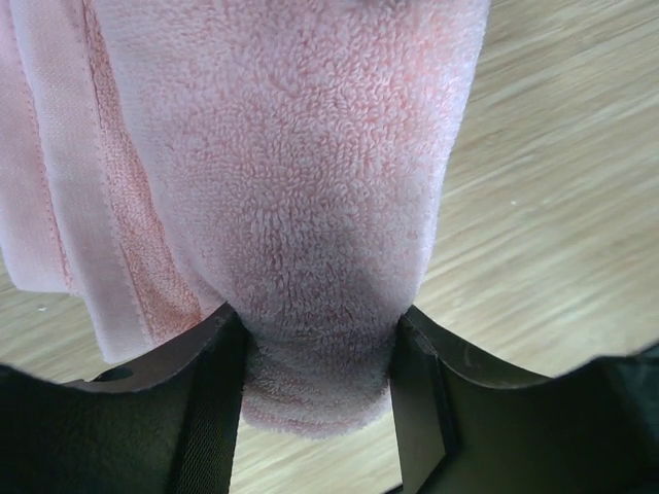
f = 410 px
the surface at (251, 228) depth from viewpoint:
9.3 centimetres.
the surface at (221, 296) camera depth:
11.1 centimetres.
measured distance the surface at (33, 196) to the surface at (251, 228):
8.1 centimetres.
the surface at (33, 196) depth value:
12.4 centimetres.
